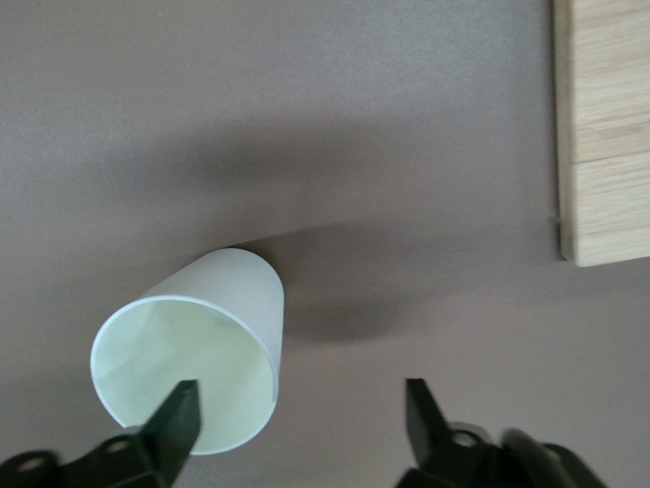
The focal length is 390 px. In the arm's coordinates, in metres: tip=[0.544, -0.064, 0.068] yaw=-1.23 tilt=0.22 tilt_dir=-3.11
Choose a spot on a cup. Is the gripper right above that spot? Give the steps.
Cup: pixel (206, 325)
Going straight down, the gripper lands at: (315, 308)
Offset right in the picture ≈ -0.063 m
Offset up in the picture ≈ -0.007 m
Picture right, in the arm's axes = (cos(yaw), sin(yaw)) = (cos(-1.23), sin(-1.23)) = (0.334, -0.942)
Picture up, in the arm's axes = (-sin(yaw), cos(yaw)) = (0.942, 0.334)
Move = offset right * picture right + offset up * picture up = -0.063 * (0.334, -0.942) + (-0.007) * (0.942, 0.334) = (-0.028, 0.057) m
Goal = tip + move = (0.544, -0.064) + (-0.028, 0.057) = (0.516, -0.007) m
Length of the move = sqrt((-0.028)^2 + 0.057^2) = 0.064 m
Lined up (within 0.02 m)? 0.064 >= 0.02, so no
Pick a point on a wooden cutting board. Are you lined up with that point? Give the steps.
Wooden cutting board: pixel (601, 35)
Going straight down, the gripper lands at: (315, 308)
Offset right in the picture ≈ 0.127 m
Offset up in the picture ≈ 0.140 m
Picture right, in the arm's axes = (cos(yaw), sin(yaw)) = (cos(-1.23), sin(-1.23)) = (0.334, -0.942)
Picture up, in the arm's axes = (-sin(yaw), cos(yaw)) = (0.942, 0.334)
Move = offset right * picture right + offset up * picture up = 0.127 * (0.334, -0.942) + 0.140 * (0.942, 0.334) = (0.174, -0.073) m
Goal = tip + move = (0.544, -0.064) + (0.174, -0.073) = (0.718, -0.137) m
Length of the move = sqrt(0.174^2 + (-0.073)^2) = 0.189 m
Lined up (within 0.02 m)? 0.189 >= 0.02, so no
